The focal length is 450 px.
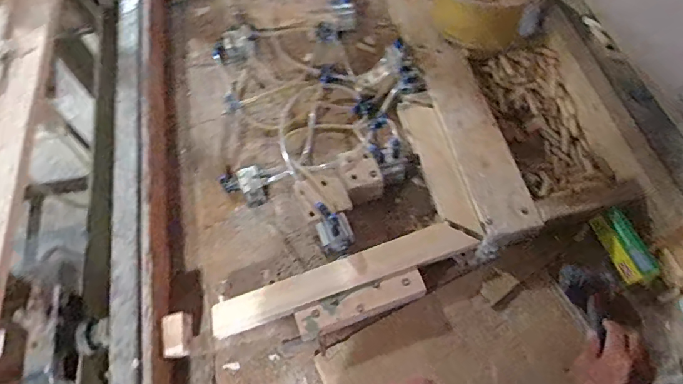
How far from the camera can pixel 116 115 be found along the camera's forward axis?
0.868m

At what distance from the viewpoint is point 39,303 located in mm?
669

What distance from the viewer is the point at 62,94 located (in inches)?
79.31

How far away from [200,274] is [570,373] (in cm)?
62.6

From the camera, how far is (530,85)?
92.3 cm

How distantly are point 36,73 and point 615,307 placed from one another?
3.411 ft

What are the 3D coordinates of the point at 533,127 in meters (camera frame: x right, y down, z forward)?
(0.384, -0.129, 0.889)

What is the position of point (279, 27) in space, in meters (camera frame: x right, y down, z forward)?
(-0.141, -0.375, 1.035)

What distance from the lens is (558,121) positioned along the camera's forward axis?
895 mm

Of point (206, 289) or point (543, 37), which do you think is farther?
point (543, 37)

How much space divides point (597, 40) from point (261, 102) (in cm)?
68.7

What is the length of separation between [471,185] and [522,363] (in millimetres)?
301

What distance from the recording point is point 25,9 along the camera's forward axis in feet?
3.040

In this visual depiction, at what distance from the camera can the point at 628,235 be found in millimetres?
743

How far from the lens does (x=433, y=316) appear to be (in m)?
0.729

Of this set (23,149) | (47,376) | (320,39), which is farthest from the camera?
(320,39)

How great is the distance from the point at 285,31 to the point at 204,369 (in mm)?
718

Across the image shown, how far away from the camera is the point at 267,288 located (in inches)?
29.38

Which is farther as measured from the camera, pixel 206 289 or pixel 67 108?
pixel 67 108

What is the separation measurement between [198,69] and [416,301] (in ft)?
2.280

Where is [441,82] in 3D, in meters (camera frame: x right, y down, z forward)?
(0.201, -0.220, 0.904)

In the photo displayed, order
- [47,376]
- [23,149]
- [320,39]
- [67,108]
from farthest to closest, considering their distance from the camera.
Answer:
[67,108] > [320,39] > [23,149] > [47,376]

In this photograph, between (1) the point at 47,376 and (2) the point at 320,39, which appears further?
(2) the point at 320,39
